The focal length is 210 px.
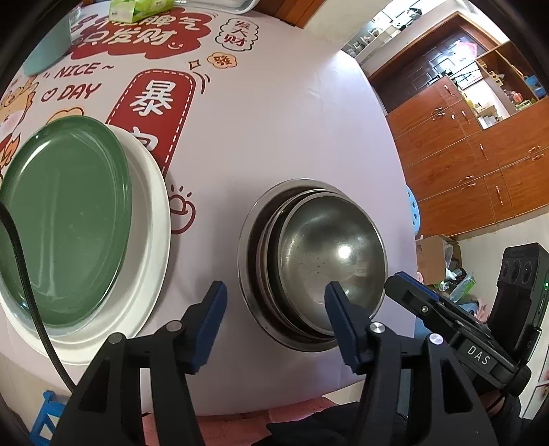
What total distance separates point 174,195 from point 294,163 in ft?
0.482

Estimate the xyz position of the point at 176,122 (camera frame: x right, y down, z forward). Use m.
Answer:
(-0.107, -0.123, 0.195)

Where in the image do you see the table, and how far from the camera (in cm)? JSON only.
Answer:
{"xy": [292, 113], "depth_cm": 27.5}

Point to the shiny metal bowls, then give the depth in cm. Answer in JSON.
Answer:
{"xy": [319, 261], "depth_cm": 16.3}

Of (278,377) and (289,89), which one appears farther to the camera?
(289,89)

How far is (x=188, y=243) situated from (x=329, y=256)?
121 mm

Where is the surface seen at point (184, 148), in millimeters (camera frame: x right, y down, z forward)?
(-92, -88, 193)

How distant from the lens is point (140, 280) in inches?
5.45

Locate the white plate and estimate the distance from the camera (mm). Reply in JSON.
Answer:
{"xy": [154, 247], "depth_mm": 146}

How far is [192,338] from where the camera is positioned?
71mm

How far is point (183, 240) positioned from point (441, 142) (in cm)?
193.4

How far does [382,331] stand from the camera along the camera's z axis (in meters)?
0.070

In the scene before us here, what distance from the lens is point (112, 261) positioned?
0.114 meters

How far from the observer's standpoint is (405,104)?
148.8cm

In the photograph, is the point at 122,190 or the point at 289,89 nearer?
the point at 122,190

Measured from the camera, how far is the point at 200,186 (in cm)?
19.3

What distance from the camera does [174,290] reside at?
162mm

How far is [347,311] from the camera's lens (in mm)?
88

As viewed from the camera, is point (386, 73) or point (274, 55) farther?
point (386, 73)

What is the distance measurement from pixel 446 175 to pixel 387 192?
1.474m

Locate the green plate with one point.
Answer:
(65, 213)
